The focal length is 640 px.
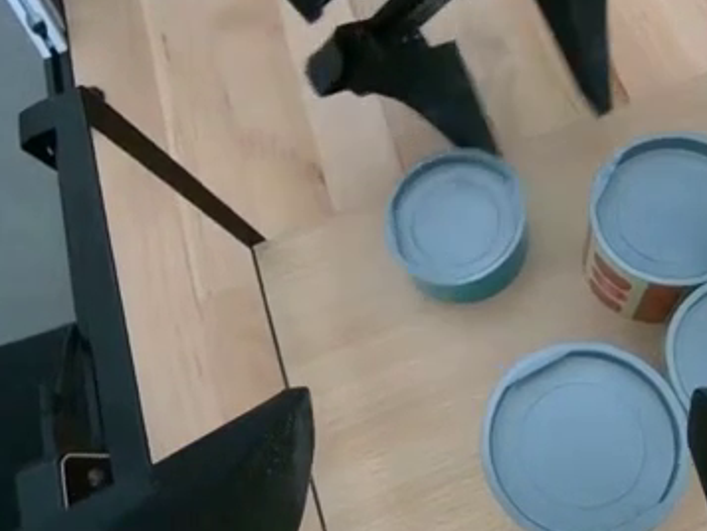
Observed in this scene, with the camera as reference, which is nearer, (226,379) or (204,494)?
(204,494)

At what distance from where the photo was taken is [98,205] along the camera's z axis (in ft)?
0.678

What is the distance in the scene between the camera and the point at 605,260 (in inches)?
9.52

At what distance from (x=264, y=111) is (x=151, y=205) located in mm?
93

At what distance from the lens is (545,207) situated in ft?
1.019

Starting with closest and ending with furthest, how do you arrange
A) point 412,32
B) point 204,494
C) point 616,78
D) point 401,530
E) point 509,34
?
point 204,494
point 401,530
point 412,32
point 616,78
point 509,34

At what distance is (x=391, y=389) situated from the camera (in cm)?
29.8

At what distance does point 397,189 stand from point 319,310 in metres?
0.071

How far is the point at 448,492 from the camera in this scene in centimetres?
27.4

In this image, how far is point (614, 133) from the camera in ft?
1.034

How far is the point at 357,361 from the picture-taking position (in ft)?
1.010

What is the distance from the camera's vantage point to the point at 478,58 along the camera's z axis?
399mm

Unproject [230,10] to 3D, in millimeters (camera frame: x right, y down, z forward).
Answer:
(-83, -178, 477)

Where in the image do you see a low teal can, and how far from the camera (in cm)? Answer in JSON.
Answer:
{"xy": [456, 224], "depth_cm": 29.3}

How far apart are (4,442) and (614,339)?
1.396 feet

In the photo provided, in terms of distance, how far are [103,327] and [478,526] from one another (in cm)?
17.1

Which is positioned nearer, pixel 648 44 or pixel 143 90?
pixel 648 44

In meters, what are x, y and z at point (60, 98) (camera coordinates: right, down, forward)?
(-0.092, -0.053, 0.223)
